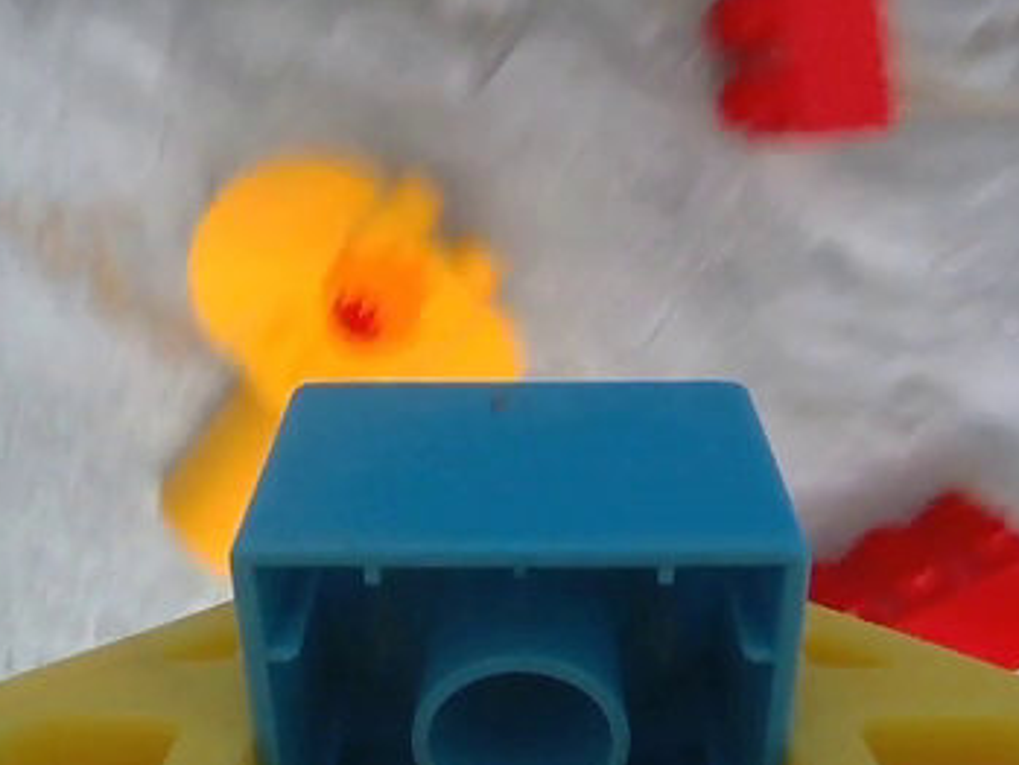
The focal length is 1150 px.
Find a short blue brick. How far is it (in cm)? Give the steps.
Location: (521, 597)
Edges: (246, 654), (798, 654)
Size in pixels = 798 − 246 = 552 px
True size ≈ 3.1 cm
Depth = focal length × true size ÷ size in pixels = 1150 × 3.1 ÷ 552 = 6.5 cm
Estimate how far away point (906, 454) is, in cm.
23.5
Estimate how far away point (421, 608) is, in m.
0.07
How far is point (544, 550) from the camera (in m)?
0.06
